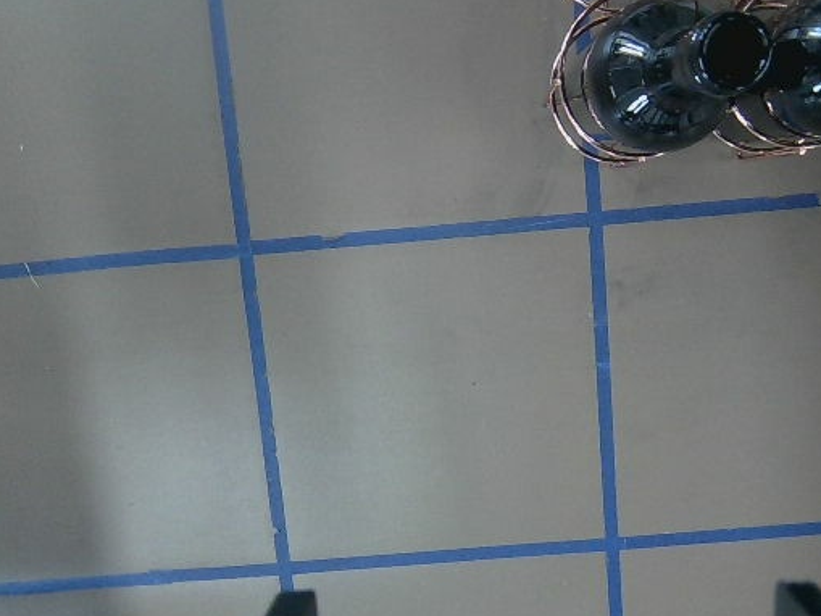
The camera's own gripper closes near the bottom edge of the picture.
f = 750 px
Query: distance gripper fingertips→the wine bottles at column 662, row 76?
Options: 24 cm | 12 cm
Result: 24 cm
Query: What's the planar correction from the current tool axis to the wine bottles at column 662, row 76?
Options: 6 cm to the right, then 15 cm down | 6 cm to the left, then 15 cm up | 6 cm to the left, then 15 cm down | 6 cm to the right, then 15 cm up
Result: 6 cm to the right, then 15 cm up
